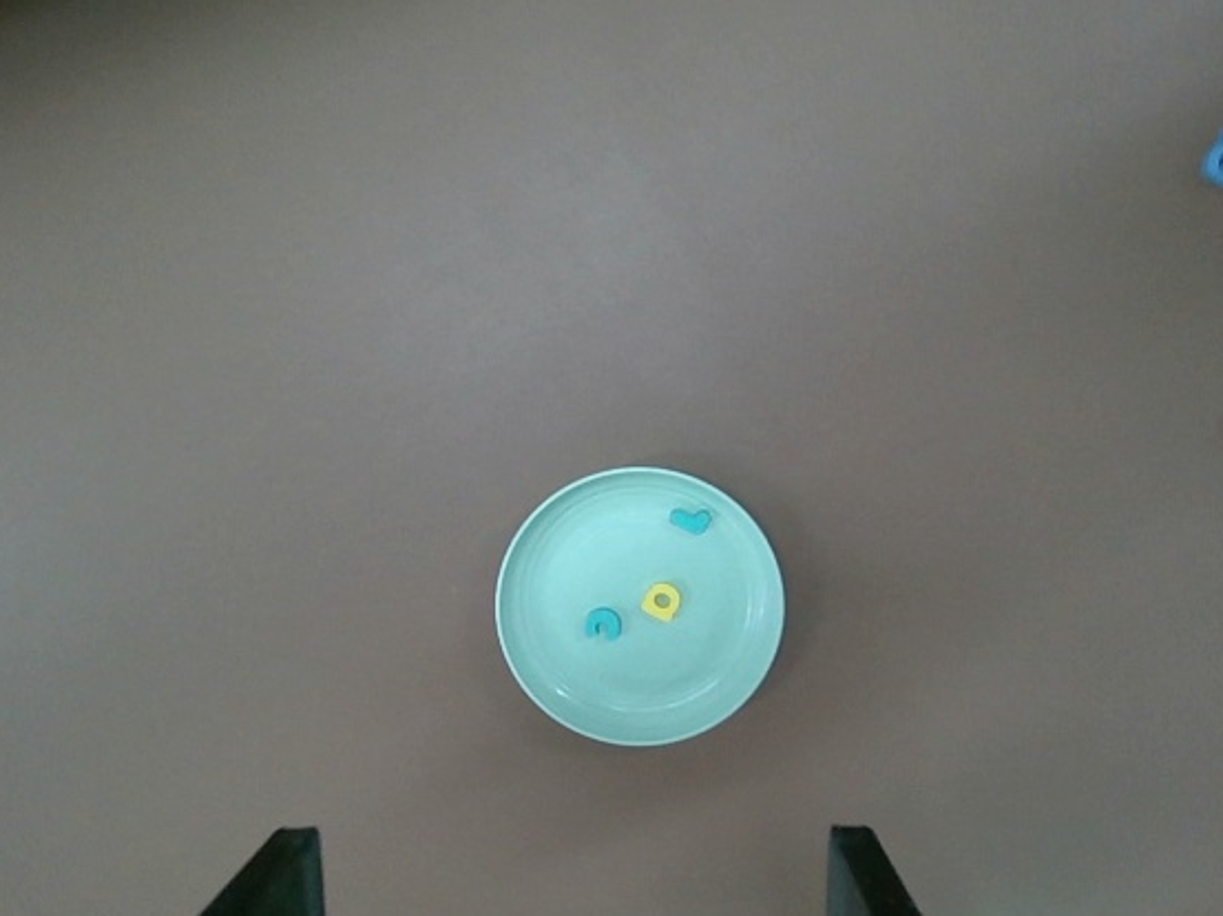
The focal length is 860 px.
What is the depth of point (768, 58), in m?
0.554
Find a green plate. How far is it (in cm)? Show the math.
Position in the image: (618, 534)
Edge pixels: (540, 507), (739, 706)
Size in the image = √((739 − 540)² + (706 − 507)²) = 281 px
Actual size ≈ 19.6 cm
Distance from the camera = focal length × actual size ÷ size in the image = 860 × 19.6 ÷ 281 = 60.0 cm
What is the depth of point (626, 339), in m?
0.584
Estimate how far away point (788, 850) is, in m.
0.647
